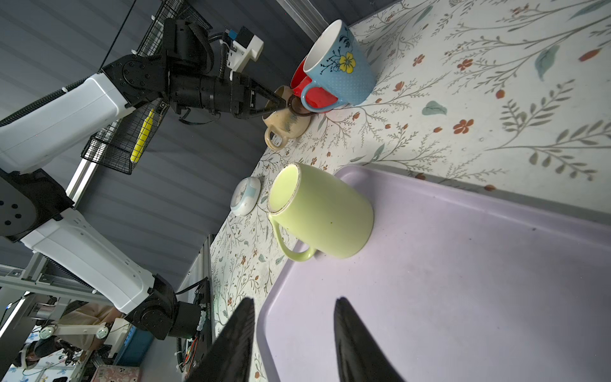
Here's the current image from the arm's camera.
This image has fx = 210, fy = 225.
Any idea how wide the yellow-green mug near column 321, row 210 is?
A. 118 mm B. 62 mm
A.
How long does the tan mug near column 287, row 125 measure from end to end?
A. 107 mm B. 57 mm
A.
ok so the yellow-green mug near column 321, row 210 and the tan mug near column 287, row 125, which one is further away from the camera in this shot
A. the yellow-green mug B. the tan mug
B.
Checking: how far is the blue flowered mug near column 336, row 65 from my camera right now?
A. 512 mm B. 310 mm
B.
